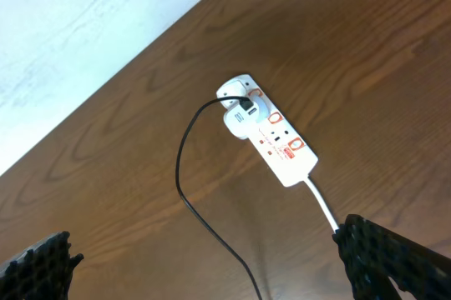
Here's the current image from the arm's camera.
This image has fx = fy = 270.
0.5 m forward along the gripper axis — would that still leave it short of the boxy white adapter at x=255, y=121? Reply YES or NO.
NO
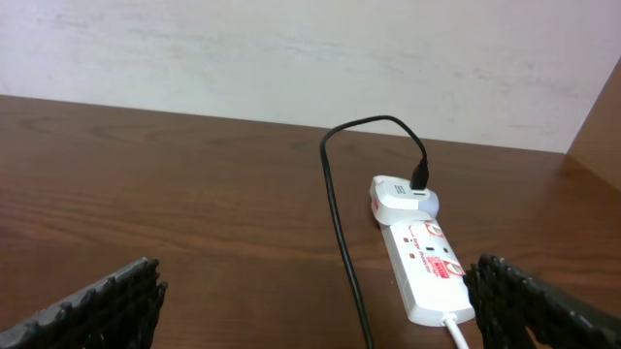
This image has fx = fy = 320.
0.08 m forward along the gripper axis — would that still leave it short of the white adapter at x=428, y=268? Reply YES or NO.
YES
